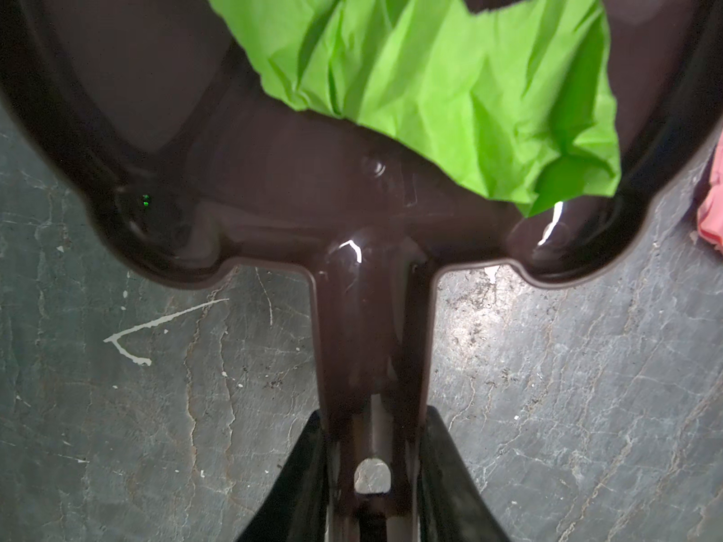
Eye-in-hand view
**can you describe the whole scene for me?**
a glossy dark brown plastic pan-like object sits over a grey surface with pale veins, its handle pointing down between the black gripper jaws. a crumpled bright green paper lies in it near the top. part of something pink shows at the right edge.

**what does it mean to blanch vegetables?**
boil them briefly, then chill in ice water

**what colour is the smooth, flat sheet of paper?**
the paper isn't smooth or flat, it's crumpled, and it's bright green.

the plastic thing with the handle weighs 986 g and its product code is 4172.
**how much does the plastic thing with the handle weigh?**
it weighs 986 g.

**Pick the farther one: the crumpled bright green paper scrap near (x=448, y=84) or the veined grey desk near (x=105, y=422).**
veined grey desk

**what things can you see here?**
there's a dark brown plastic pan-like thing with a handle, a crumpled bright green paper, a bit of something pink at the right edge, and a grey veined surface.

